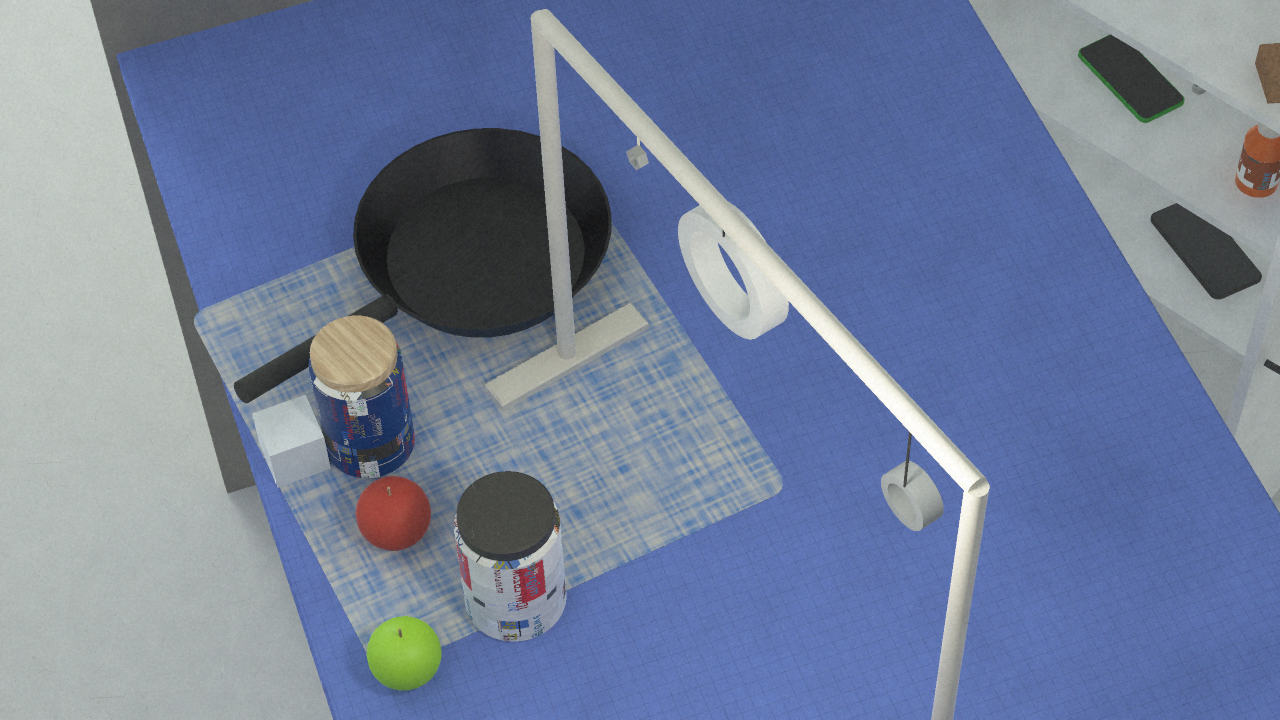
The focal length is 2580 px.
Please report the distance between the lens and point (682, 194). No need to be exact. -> 2.5m
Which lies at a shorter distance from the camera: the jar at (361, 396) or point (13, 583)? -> the jar at (361, 396)
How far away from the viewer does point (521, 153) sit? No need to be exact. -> 2.5m
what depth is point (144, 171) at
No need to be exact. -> 2.7m
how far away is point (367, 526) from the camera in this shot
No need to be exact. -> 2.2m
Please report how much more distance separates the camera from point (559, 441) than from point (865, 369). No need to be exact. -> 0.5m
